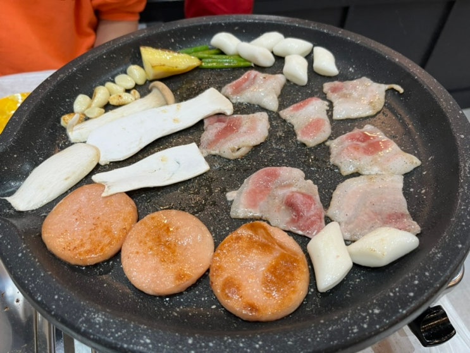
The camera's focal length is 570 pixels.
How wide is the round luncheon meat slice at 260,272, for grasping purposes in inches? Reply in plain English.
The round luncheon meat slice at 260,272 is roughly 3.1 in across.

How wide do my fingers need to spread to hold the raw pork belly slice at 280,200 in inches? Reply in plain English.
The real width of the raw pork belly slice at 280,200 is roughly 2.1 in.

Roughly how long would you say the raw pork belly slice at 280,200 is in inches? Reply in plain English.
The true length of the raw pork belly slice at 280,200, not its pixel size, is 3.4 in.

